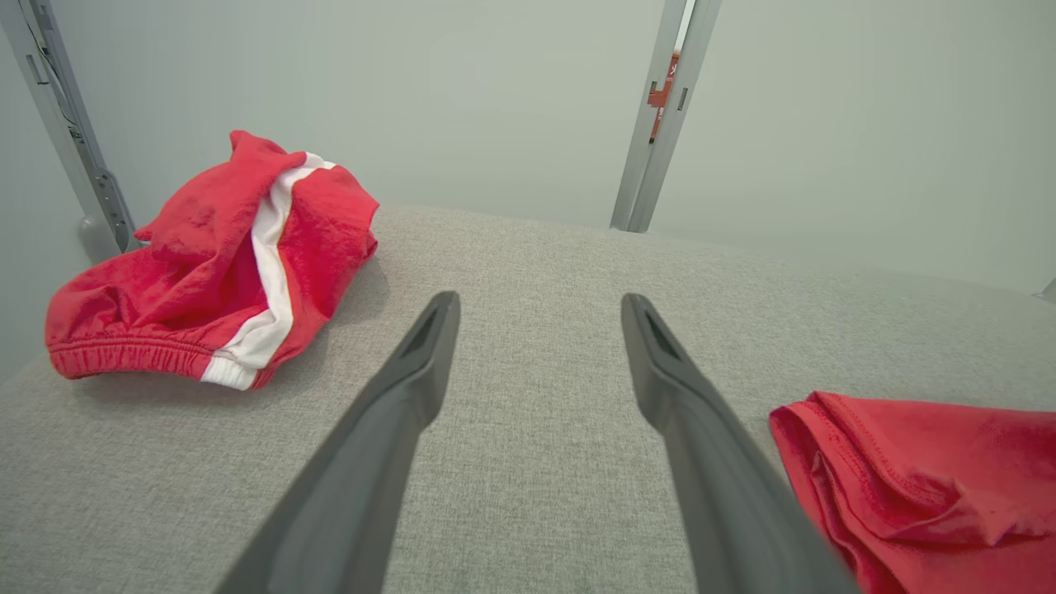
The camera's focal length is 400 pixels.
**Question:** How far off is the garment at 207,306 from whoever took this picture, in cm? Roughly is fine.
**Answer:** 21 cm.

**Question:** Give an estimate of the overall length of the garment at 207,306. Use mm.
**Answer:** I'd guess 160 mm.

